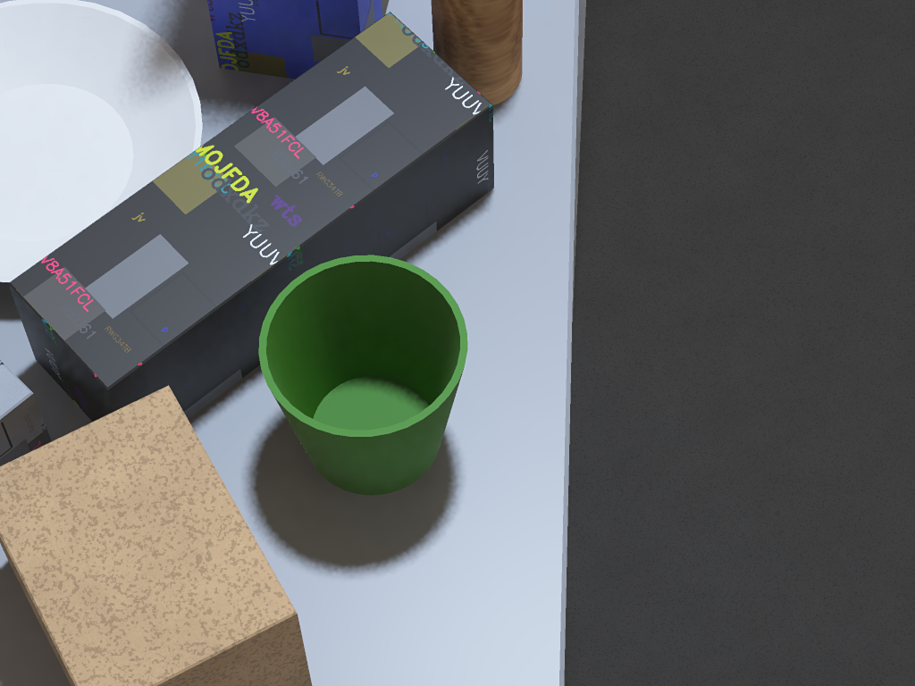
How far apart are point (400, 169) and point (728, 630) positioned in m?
1.022

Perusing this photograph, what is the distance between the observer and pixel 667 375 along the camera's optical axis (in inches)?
80.52

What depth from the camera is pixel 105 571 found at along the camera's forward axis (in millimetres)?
885

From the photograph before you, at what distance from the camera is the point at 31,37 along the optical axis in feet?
3.559

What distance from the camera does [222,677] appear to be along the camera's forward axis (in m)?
0.887

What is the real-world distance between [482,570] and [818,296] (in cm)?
116.7

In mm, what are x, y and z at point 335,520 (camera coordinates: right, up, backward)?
(-51, -74, -977)

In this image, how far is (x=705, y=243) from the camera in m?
2.111

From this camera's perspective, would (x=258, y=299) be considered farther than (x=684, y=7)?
No

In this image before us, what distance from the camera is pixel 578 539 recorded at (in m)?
1.970

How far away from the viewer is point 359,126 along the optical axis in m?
0.995

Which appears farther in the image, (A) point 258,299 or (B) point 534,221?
(B) point 534,221

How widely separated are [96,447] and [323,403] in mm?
122

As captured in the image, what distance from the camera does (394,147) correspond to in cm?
98.9

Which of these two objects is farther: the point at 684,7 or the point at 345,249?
the point at 684,7

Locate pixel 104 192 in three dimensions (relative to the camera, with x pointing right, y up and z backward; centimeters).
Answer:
(-15.9, 6.8, -105.5)

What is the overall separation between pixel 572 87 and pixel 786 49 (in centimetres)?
117.2
